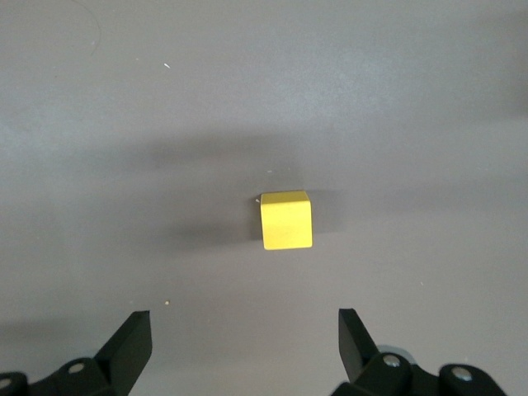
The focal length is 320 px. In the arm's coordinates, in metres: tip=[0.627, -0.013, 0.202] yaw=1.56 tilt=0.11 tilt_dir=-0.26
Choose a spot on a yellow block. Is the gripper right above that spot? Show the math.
Yellow block: pixel (285, 210)
Where the gripper would land: (259, 209)
Offset right in the image ≈ 0.027 m
Offset up in the image ≈ 0.011 m
Image right, in the arm's axes = (cos(yaw), sin(yaw)) = (cos(1.56), sin(1.56)) = (0.011, 1.000)
Image up, in the arm's axes = (-sin(yaw), cos(yaw)) = (-1.000, 0.011)
Move = offset right × image right + offset up × image up = 0.027 × (0.011, 1.000) + 0.011 × (-1.000, 0.011) = (-0.011, 0.027) m
New position = tip + move = (0.627, -0.013) + (-0.011, 0.027) = (0.616, 0.014) m
Distance to move = √((-0.011)² + 0.027²) = 0.029 m
Lined up (within 0.02 m)? 0.029 ≥ 0.02, so no
